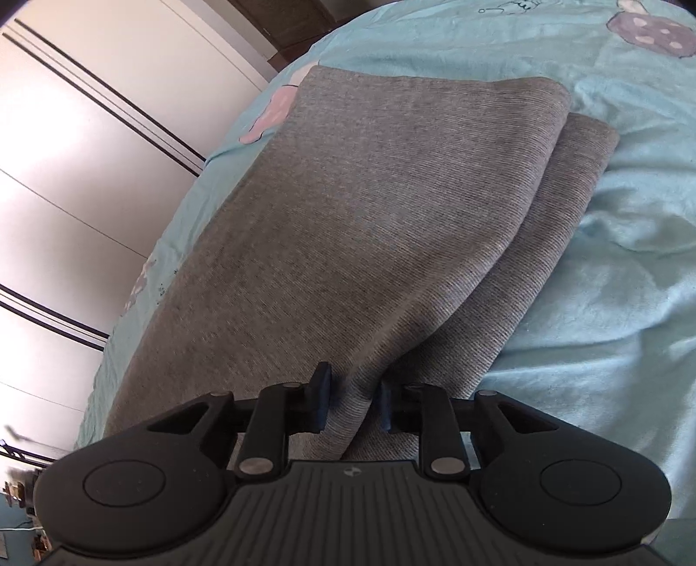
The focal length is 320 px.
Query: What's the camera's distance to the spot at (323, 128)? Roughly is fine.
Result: About 22 centimetres from the camera.
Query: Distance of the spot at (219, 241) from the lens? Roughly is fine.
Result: Around 24 centimetres.
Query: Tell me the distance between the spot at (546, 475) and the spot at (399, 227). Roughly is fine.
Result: They're about 13 centimetres apart.
